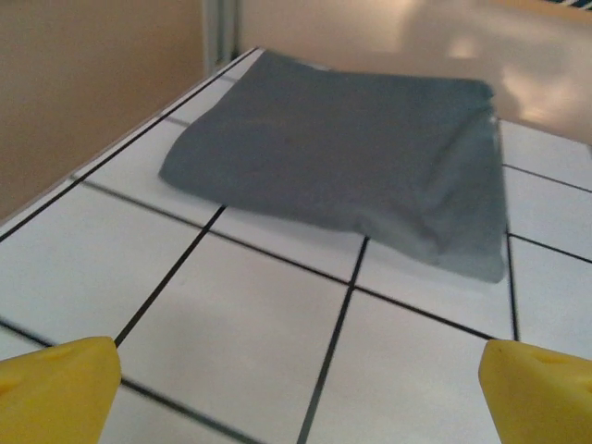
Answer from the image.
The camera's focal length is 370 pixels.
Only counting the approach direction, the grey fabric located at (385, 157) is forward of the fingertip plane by 8.1 inches.
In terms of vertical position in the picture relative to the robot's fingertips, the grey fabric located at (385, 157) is further up.
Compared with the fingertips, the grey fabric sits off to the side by 2.6 inches right.
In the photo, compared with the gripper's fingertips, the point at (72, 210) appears higher.
